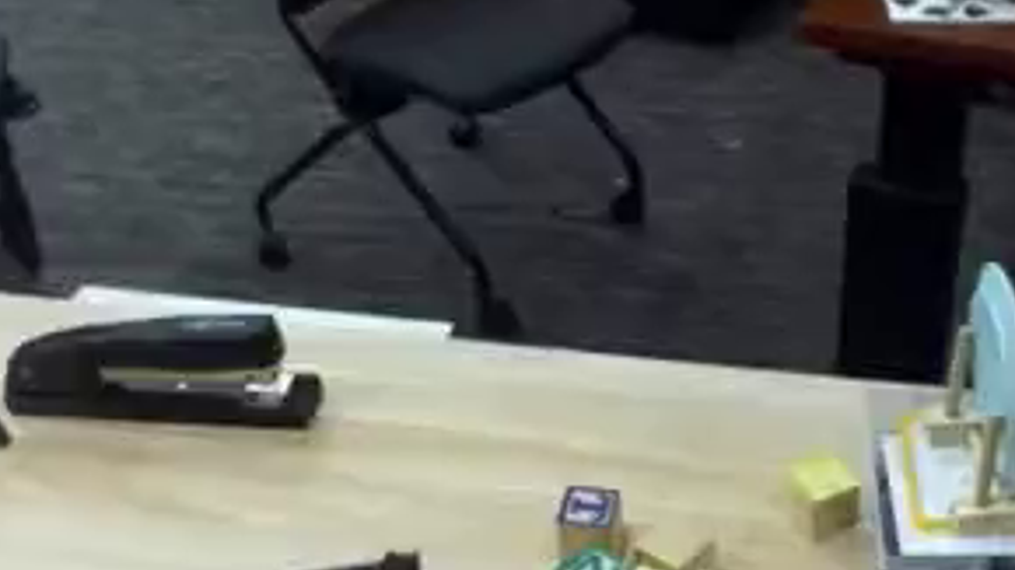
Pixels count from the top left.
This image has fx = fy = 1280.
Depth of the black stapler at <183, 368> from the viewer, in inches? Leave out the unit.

29.0

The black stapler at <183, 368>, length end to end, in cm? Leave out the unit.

15.8

